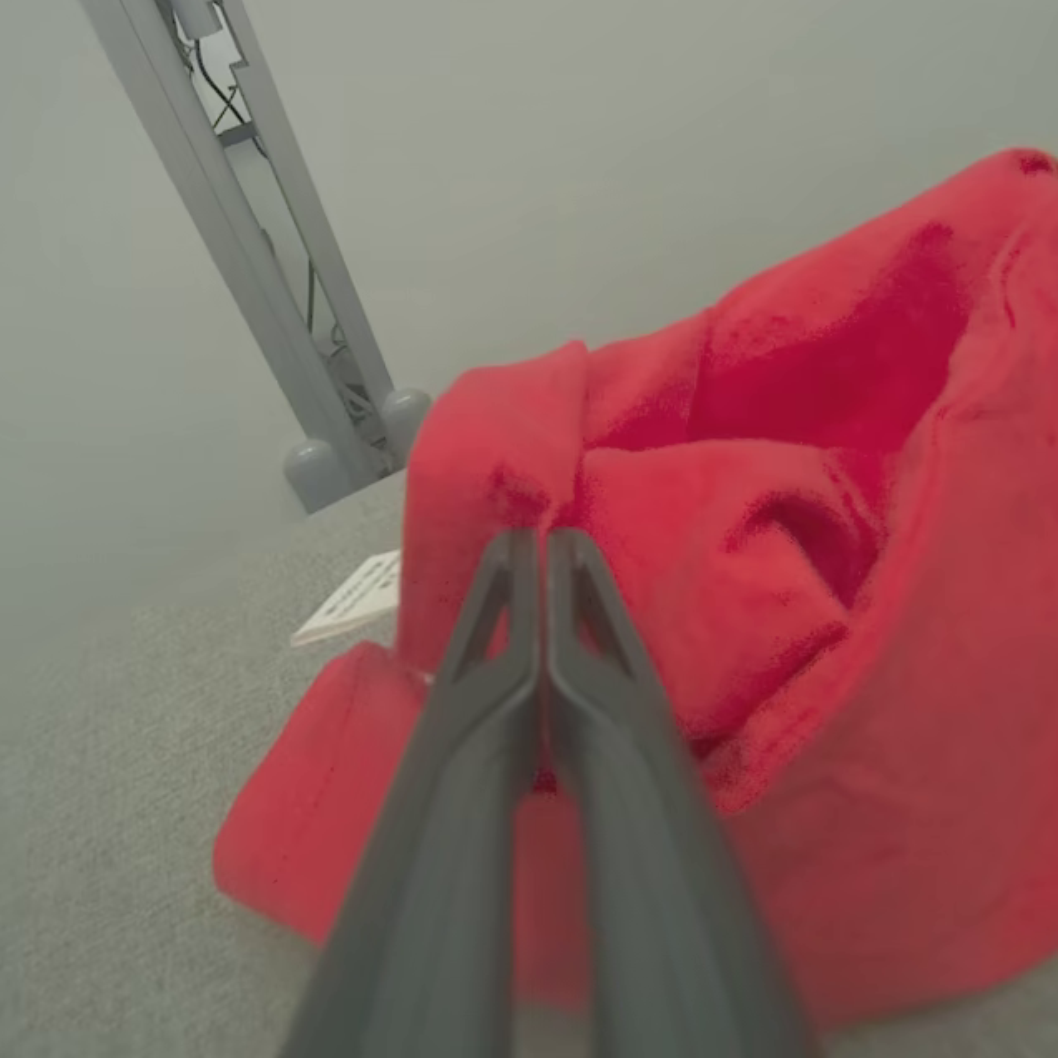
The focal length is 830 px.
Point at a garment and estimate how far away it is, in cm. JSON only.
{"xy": [1002, 499], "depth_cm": 11.0}
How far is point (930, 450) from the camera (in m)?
0.108
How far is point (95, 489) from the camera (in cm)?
51.6
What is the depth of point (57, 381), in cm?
47.4
